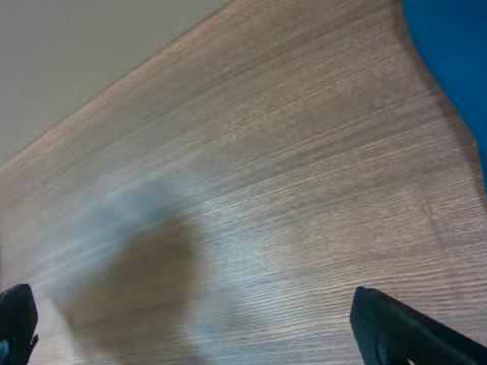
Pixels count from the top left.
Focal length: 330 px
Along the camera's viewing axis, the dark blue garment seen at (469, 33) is 0.252 m out.
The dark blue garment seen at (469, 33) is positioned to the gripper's right.
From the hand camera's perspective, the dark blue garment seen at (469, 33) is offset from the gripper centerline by 0.070 m up.
